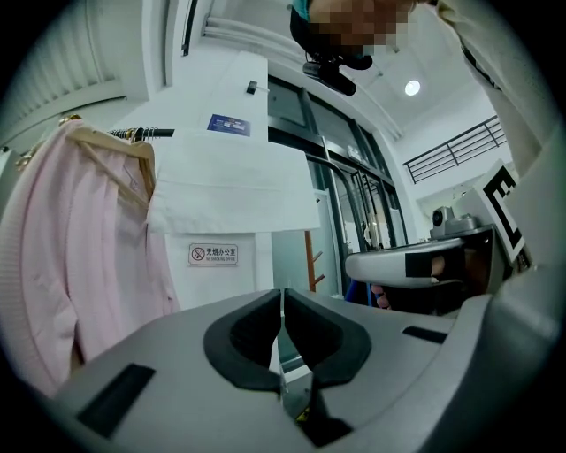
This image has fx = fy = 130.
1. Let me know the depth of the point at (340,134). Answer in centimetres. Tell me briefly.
It's roughly 253 cm from the lens.
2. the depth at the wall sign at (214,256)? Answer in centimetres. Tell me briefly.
It's roughly 61 cm from the lens.
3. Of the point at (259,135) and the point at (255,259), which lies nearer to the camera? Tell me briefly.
Looks like the point at (255,259).
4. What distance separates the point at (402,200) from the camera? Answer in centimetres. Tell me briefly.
Estimated at 267 cm.
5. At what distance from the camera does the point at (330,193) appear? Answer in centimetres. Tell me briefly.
It's roughly 159 cm from the lens.
